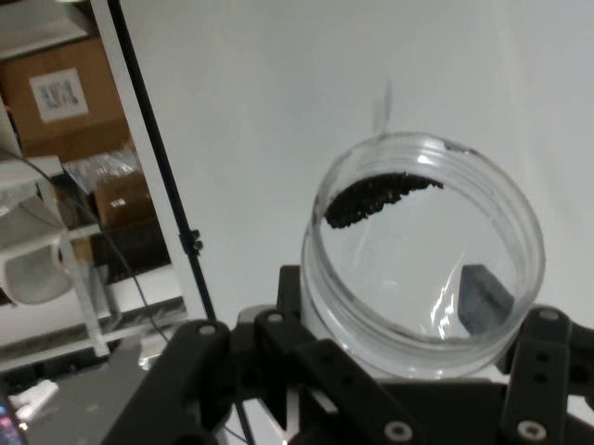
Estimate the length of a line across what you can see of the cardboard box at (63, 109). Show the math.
Real span: about 23.2 cm
Edge pixels: (47, 50), (77, 158)
Span in pixels = sqrt((77 - 47)^2 + (158 - 50)^2) = 112 px
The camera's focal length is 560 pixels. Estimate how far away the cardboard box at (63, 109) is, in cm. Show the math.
Depth = focal length * real span / span in pixels = 560 * 23.2 / 112 = 116.0 cm
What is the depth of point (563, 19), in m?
0.955
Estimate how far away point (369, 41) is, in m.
1.000
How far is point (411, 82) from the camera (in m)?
1.010
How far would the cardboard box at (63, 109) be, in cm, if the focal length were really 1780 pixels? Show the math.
Depth = focal length * real span / span in pixels = 1780 * 23.2 / 112 = 368.7 cm
